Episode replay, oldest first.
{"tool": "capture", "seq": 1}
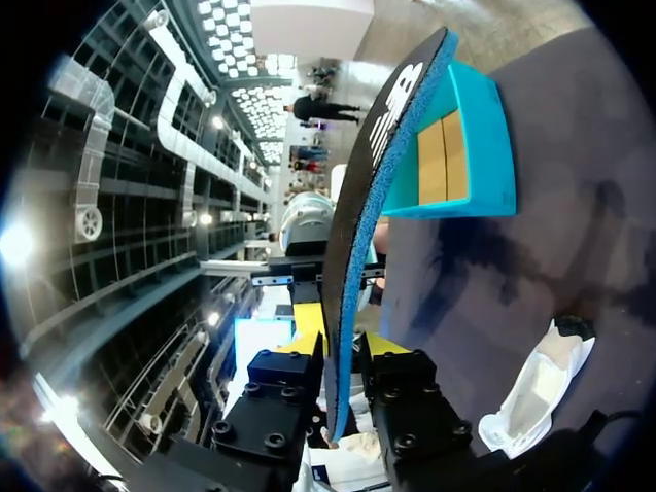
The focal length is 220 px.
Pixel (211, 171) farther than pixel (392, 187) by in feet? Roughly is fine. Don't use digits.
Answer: eighteen feet
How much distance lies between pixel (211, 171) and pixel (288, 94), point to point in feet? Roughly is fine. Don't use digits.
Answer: twelve feet
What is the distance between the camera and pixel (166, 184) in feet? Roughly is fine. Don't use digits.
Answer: fifteen feet
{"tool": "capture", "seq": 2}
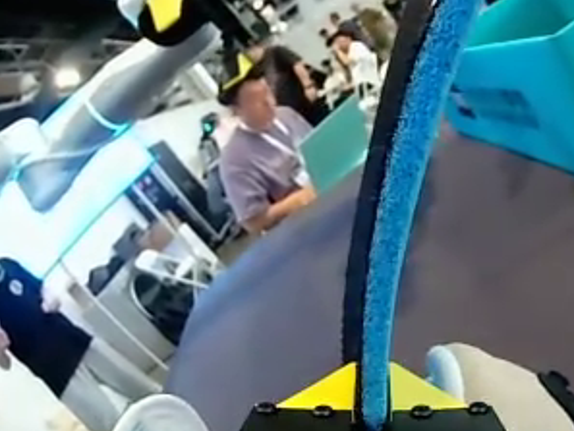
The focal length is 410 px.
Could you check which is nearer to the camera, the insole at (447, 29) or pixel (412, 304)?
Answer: the insole at (447, 29)
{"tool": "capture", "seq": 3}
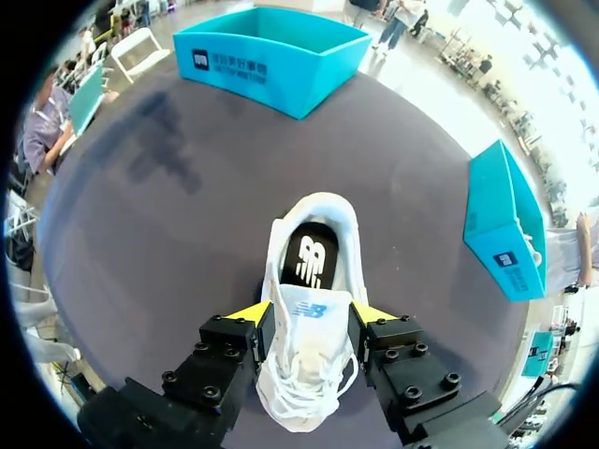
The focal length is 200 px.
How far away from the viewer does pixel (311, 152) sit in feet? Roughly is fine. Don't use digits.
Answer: one foot
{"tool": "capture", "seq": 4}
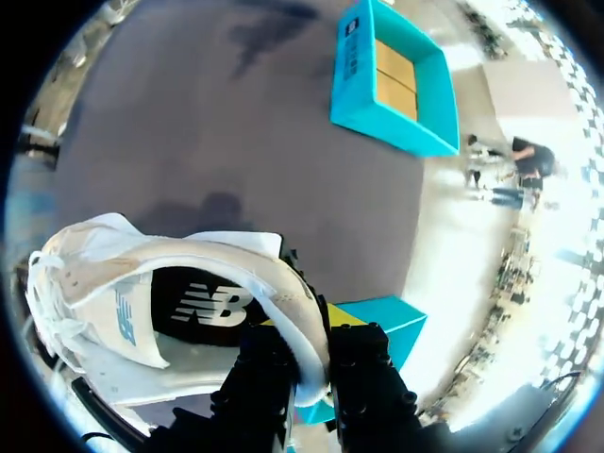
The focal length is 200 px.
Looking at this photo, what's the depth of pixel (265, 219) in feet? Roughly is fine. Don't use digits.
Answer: one foot
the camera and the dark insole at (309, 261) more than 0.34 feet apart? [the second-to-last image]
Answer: yep
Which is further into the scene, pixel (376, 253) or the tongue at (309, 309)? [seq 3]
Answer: pixel (376, 253)
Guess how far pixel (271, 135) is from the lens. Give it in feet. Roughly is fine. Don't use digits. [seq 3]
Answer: one foot
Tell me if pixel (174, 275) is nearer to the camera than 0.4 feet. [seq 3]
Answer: nope
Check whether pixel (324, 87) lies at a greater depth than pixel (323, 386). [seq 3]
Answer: yep
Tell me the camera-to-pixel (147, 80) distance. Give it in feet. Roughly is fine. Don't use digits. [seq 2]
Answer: two feet
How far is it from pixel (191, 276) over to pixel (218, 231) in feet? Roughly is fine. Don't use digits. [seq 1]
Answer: seven feet
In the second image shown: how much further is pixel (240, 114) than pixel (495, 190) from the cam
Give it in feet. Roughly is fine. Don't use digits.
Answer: four feet
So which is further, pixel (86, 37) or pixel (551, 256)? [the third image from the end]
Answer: pixel (86, 37)
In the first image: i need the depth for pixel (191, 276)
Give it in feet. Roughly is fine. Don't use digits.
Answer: nineteen feet
